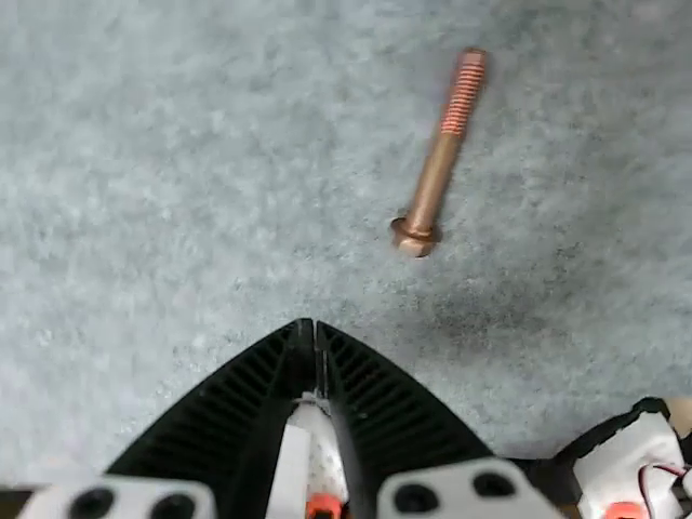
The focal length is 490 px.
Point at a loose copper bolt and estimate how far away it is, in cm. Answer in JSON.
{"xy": [438, 157], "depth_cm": 17.9}
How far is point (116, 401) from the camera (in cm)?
25.5
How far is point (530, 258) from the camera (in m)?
0.205
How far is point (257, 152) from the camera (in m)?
0.183
